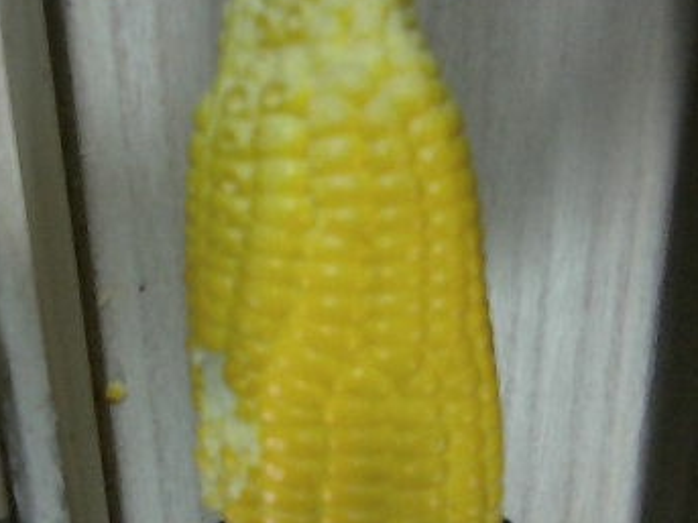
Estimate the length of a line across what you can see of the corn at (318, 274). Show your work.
Real span ~ 4.0 cm
Endpoints: (187, 284), (481, 262)
Apparent span = sqrt((481 - 187)**2 + (284 - 262)**2) = 295 px
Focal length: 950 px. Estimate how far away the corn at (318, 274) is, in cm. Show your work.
Distance from the camera = focal length * real span / apparent span = 950 * 4.0 / 295 = 12.9 cm
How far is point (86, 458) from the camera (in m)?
0.190
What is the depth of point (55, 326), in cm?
17.0
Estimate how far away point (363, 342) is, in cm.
12.1
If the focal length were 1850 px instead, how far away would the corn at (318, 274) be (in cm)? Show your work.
Distance from the camera = focal length * real span / apparent span = 1850 * 4.0 / 295 = 25.1 cm
